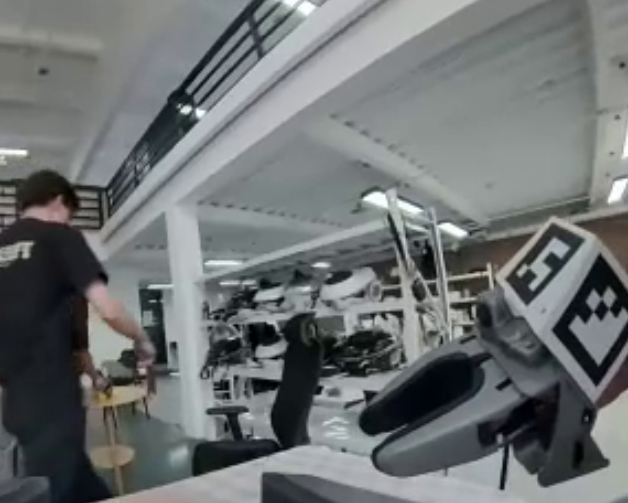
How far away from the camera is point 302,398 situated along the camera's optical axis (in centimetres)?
151.8

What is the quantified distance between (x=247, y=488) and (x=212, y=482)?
9.6cm

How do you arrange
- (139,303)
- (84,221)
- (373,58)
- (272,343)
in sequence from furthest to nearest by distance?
(139,303) → (84,221) → (272,343) → (373,58)

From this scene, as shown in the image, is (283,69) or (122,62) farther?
(122,62)

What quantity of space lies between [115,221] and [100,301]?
401.7 centimetres

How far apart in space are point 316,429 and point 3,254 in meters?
2.23

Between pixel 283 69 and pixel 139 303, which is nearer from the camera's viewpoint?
pixel 283 69

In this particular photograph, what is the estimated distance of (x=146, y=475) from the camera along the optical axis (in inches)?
75.75

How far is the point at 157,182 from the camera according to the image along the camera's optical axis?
10.610ft

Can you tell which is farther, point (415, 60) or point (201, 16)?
point (201, 16)

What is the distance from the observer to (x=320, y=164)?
12.346ft

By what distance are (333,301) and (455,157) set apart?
293.4 centimetres

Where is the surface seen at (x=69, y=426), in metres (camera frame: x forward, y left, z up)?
(0.684, 0.666, -0.506)

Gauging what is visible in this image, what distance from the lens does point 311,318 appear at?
5.337ft

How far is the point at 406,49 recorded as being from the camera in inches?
70.66

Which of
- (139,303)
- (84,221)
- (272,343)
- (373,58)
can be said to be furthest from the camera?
(139,303)

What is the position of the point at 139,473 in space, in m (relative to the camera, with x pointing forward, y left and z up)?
(1.951, 1.206, -1.718)

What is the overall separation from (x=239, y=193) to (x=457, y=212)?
11.813 feet

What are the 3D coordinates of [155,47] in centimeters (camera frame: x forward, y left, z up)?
(444.1, 207.4, 322.3)

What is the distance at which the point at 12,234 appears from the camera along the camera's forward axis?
0.75 m

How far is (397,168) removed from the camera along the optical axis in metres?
3.70

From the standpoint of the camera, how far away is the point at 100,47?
4.98 m

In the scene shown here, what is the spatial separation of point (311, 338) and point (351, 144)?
195.9cm
